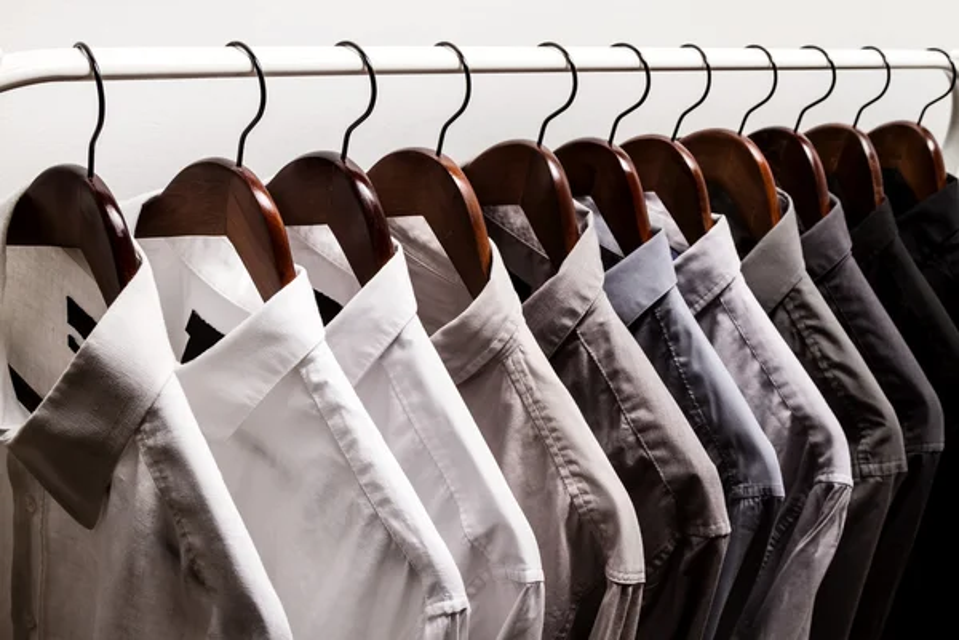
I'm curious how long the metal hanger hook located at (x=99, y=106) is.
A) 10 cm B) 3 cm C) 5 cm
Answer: A
